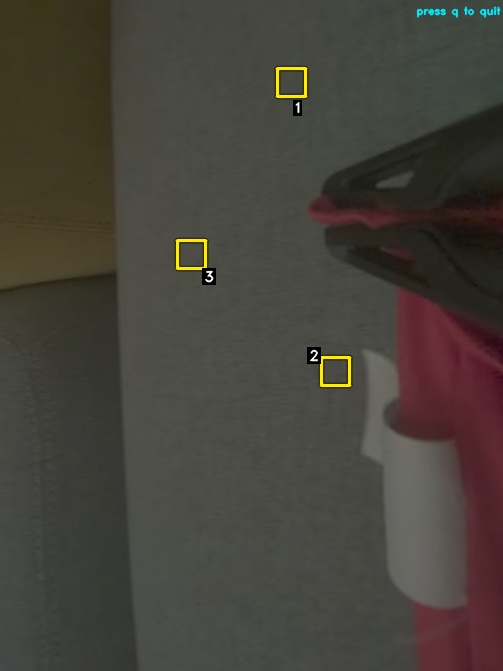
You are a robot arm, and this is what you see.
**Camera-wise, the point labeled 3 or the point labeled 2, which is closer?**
the point labeled 2

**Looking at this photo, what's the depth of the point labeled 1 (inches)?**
Approximately 7.6 inches.

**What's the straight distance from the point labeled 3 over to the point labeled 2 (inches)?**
It comes to 3.4 inches.

